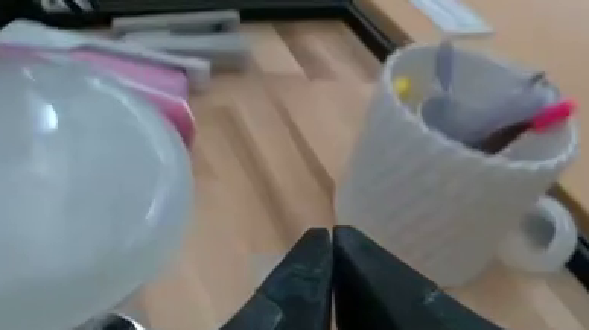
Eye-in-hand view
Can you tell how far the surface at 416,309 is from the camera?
Roughly 2.6 inches from the viewpoint.
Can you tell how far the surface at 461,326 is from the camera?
Roughly 2.5 inches from the viewpoint.
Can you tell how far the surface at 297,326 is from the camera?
Roughly 2.5 inches from the viewpoint.
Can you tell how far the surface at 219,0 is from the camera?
Roughly 20.9 inches from the viewpoint.
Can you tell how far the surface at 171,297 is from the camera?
Roughly 11.4 inches from the viewpoint.
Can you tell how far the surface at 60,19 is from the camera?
Roughly 17.9 inches from the viewpoint.
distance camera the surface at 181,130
Looks like 14.8 inches.
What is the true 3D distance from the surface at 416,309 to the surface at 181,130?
Roughly 13.0 inches in a straight line.
